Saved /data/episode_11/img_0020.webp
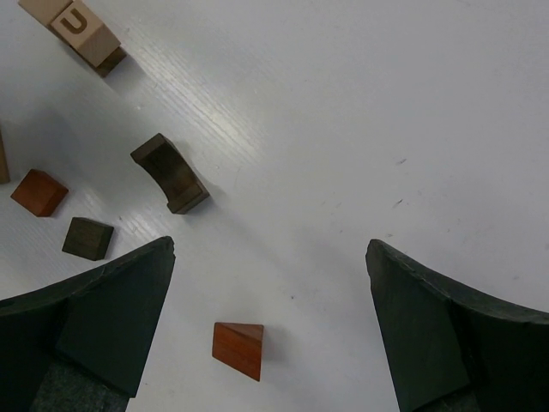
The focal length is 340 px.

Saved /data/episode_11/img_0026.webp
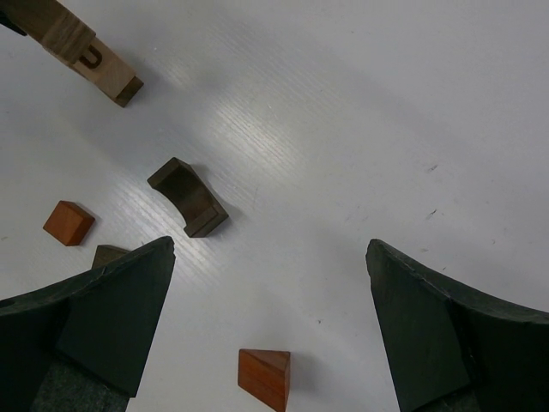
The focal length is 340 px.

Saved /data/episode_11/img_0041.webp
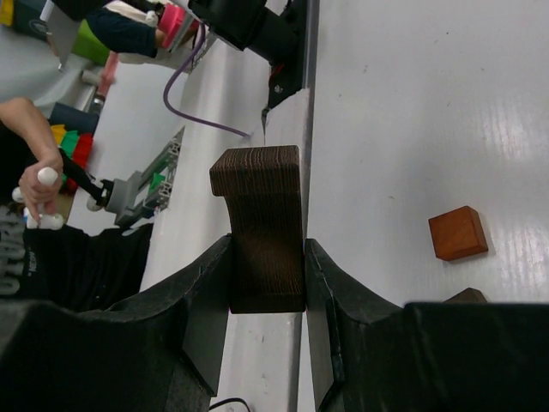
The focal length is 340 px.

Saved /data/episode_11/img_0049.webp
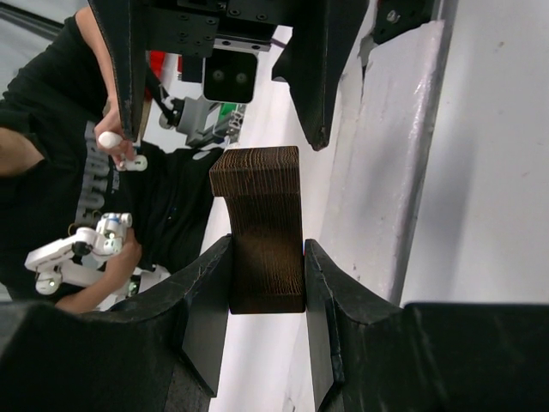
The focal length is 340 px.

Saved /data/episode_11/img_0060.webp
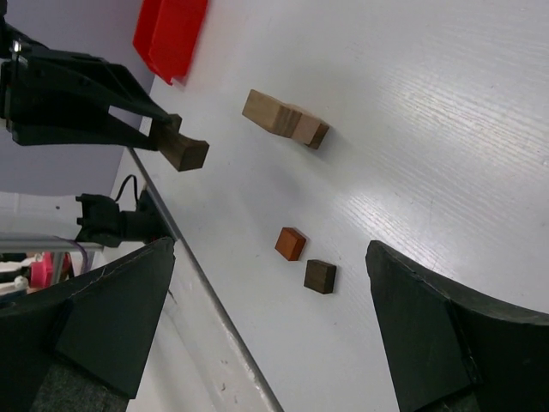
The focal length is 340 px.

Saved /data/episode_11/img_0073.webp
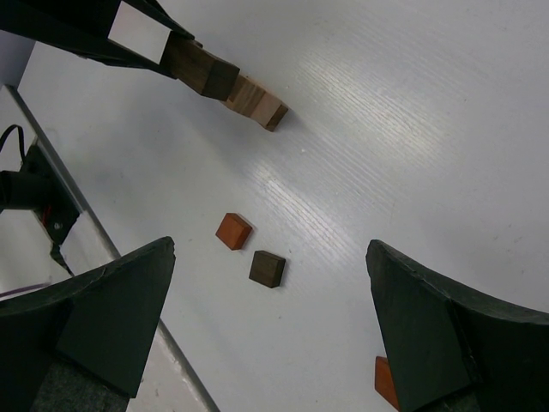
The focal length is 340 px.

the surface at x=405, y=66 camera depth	28.9 centimetres.
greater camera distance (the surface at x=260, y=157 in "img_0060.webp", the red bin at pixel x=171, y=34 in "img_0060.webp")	The red bin at pixel x=171, y=34 in "img_0060.webp".
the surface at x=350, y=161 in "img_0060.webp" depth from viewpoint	35.0 centimetres.
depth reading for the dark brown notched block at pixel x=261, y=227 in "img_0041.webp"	13.4 centimetres.
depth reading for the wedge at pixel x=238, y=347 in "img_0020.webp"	26.0 centimetres.
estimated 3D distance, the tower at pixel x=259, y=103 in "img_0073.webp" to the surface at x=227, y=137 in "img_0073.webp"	8.7 centimetres.
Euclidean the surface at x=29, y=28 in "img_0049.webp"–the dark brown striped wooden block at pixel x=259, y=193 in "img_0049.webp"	227.4 centimetres.
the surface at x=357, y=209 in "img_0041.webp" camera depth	32.2 centimetres.
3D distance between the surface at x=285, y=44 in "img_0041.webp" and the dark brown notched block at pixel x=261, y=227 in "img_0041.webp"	43.1 centimetres.
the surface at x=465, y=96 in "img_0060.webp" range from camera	27.0 centimetres.
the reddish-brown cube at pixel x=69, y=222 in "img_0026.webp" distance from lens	28.7 centimetres.
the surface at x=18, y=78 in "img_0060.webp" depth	26.3 centimetres.
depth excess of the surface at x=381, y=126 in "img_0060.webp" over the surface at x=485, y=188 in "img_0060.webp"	7.2 centimetres.
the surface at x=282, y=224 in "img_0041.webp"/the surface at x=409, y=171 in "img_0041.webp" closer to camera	The surface at x=282, y=224 in "img_0041.webp".
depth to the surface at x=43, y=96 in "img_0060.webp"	29.0 centimetres.
